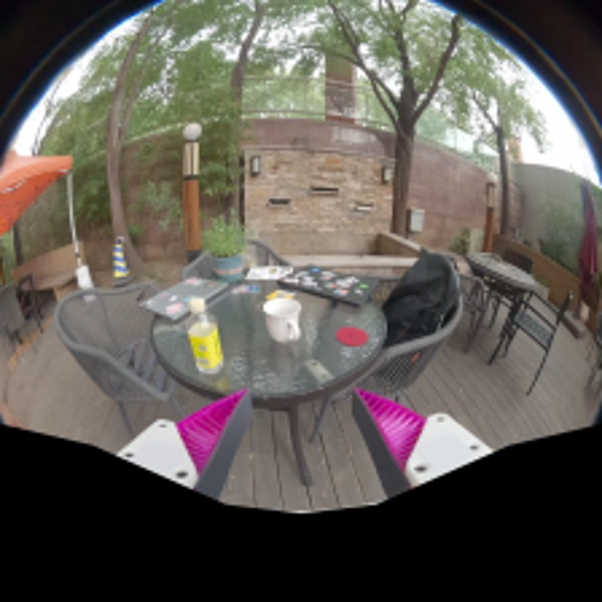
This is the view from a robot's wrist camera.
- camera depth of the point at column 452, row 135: 3.11 m
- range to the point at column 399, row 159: 3.26 m
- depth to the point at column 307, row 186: 3.42 m
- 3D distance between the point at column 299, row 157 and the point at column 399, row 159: 1.72 m
